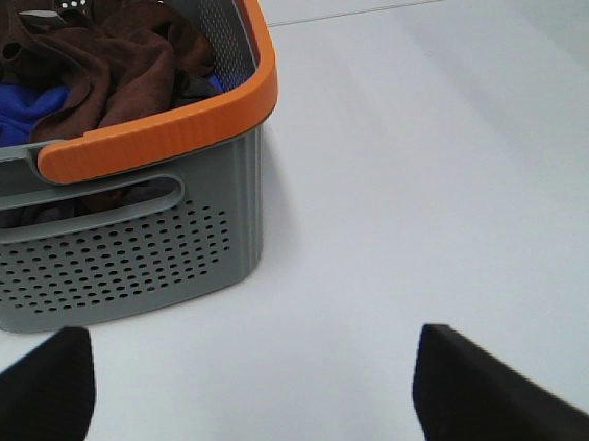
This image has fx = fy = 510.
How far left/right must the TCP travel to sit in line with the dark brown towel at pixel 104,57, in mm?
Left: 129 millimetres.

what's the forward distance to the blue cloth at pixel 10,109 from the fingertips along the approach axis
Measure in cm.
35.9 centimetres.

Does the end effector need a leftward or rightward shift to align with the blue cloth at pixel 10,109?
Left.

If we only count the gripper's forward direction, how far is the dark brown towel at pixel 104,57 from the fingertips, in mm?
394 millimetres.

